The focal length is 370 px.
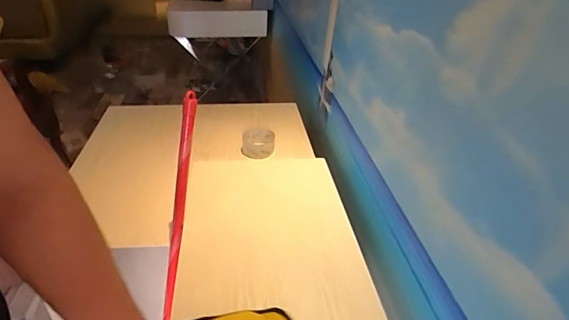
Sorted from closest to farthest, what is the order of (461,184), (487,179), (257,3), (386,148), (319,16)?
(487,179), (461,184), (386,148), (319,16), (257,3)

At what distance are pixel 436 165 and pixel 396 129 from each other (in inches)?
5.43

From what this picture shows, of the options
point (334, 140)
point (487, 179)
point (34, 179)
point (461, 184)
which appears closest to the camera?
point (34, 179)

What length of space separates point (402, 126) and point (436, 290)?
0.786 feet

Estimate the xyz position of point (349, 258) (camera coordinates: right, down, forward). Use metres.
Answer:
(0.102, 0.156, 0.603)

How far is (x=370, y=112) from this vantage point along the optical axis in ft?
2.43

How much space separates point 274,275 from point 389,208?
0.763 ft

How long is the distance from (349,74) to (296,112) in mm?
313

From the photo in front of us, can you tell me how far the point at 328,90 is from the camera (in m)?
1.05

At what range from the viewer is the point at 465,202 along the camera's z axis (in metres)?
0.43

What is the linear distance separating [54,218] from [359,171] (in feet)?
1.95

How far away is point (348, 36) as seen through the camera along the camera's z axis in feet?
2.87

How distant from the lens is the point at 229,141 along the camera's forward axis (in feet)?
3.39

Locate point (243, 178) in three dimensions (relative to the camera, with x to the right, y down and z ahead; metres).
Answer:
(-0.092, 0.039, 0.810)

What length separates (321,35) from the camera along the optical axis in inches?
44.84

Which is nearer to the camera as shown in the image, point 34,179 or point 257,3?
point 34,179

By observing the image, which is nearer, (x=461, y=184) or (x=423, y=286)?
(x=461, y=184)

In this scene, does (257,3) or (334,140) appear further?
(257,3)

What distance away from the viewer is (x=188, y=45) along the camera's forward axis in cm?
265.6

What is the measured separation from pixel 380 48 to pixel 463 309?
43.8 cm

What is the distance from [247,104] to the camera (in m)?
1.22

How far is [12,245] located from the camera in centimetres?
33.2

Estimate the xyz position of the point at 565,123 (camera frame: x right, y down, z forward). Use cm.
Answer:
(23.7, -3.1, 32.9)
